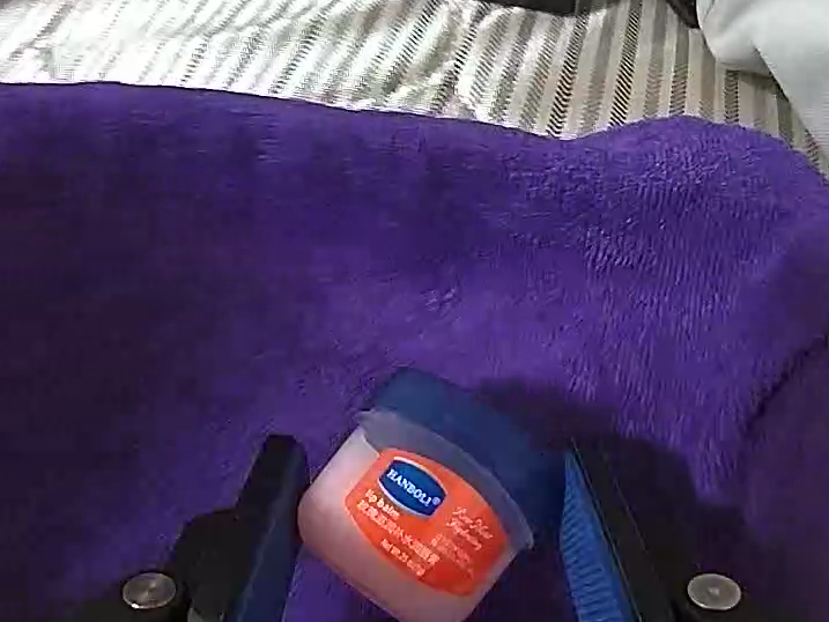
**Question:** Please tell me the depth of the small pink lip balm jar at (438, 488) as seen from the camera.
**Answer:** around 10.4cm

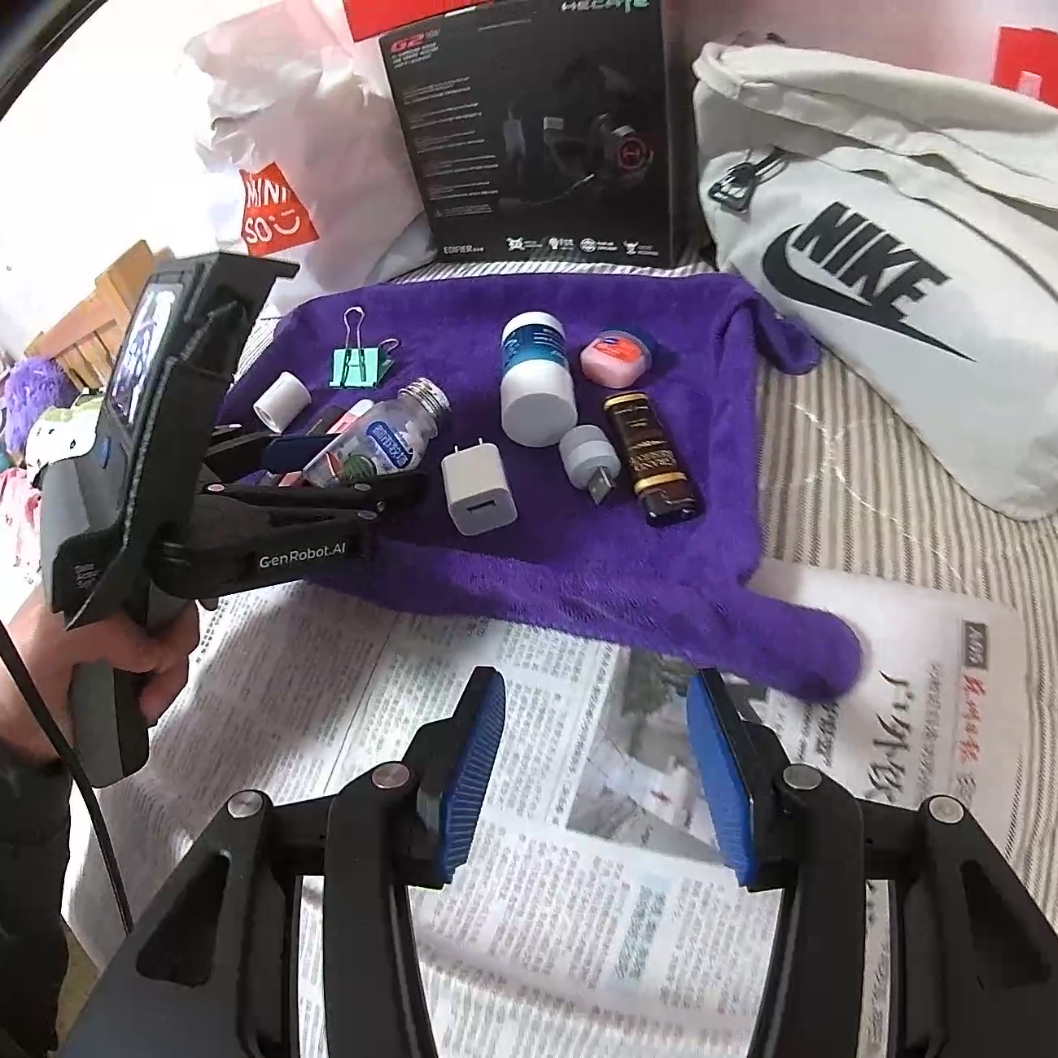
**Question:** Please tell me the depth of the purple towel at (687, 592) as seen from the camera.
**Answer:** around 15.9cm

